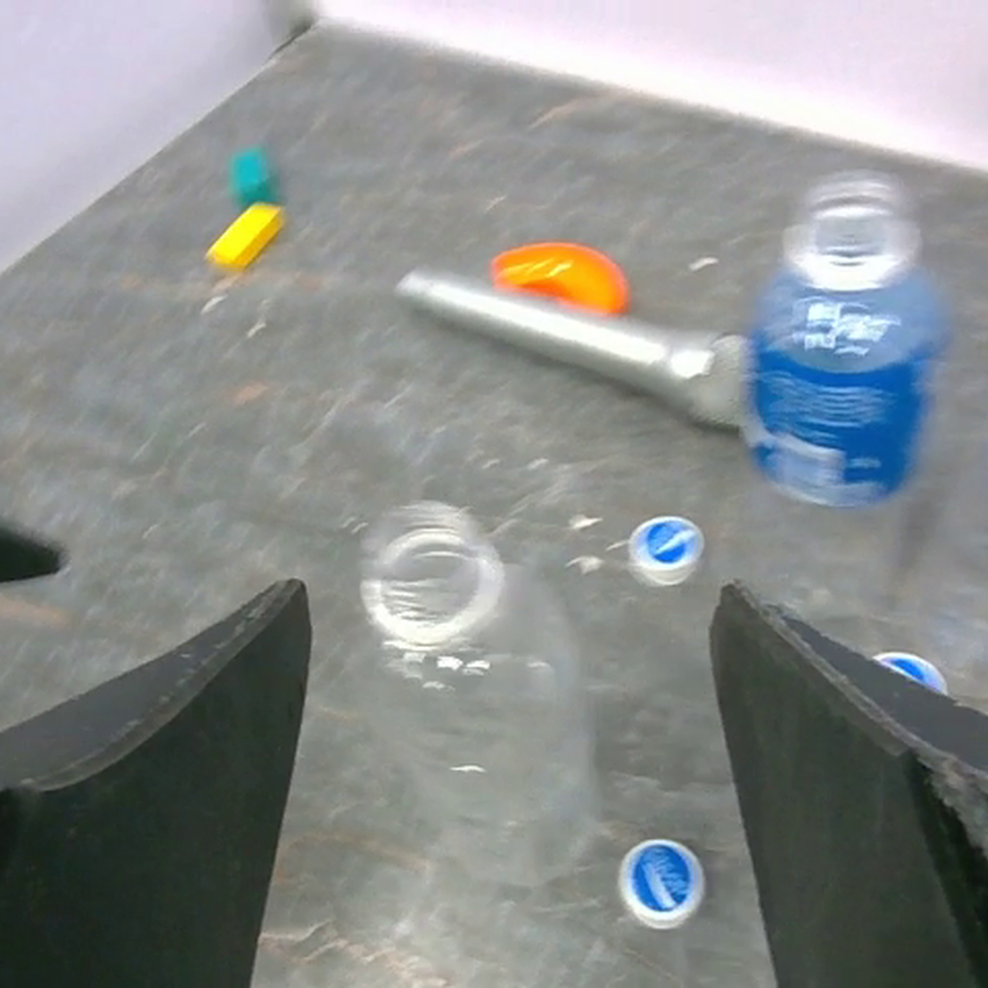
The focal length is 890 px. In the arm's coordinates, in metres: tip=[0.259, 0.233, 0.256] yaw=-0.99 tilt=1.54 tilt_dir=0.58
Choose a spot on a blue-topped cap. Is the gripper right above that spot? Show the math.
Blue-topped cap: pixel (661, 879)
Going straight down, the gripper lands at: (607, 923)
Offset right in the image ≈ 0.022 m
Offset up in the image ≈ 0.012 m
Image right, in the arm's axes = (cos(yaw), sin(yaw)) = (cos(-0.99), sin(-0.99)) = (0.549, -0.836)
Image up, in the arm's axes = (-sin(yaw), cos(yaw)) = (0.836, 0.549)
Move = offset right × image right + offset up × image up = 0.022 × (0.549, -0.836) + 0.012 × (0.836, 0.549) = (0.022, -0.012) m
Goal = tip + move = (0.259, 0.233) + (0.022, -0.012) = (0.281, 0.221) m
Length of the move = √(0.022² + (-0.012)²) = 0.025 m
Lined up (within 0.02 m)? 0.025 ≥ 0.02, so no
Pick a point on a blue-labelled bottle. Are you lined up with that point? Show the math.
Blue-labelled bottle: pixel (849, 334)
Going straight down, the gripper lands at: (607, 923)
Offset right in the image ≈ 0.092 m
Offset up in the image ≈ 0.126 m
Image right, in the arm's axes = (cos(yaw), sin(yaw)) = (cos(-0.99), sin(-0.99)) = (0.549, -0.836)
Image up, in the arm's axes = (-sin(yaw), cos(yaw)) = (0.836, 0.549)
Move = offset right × image right + offset up × image up = 0.092 × (0.549, -0.836) + 0.126 × (0.836, 0.549) = (0.156, -0.008) m
Goal = tip + move = (0.259, 0.233) + (0.156, -0.008) = (0.415, 0.225) m
Length of the move = √(0.156² + (-0.008)²) = 0.156 m
Lined up (within 0.02 m)? 0.156 ≥ 0.02, so no
